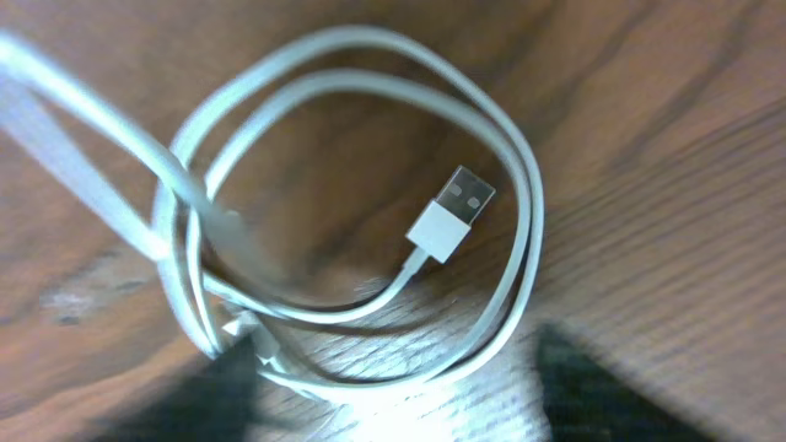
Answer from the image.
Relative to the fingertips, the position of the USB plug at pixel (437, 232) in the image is higher.
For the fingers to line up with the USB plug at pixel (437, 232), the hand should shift 0.5 inches to the right.
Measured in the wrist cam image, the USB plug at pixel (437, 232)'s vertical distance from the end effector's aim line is 0.8 inches up.
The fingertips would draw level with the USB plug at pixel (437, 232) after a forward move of 1.2 inches.
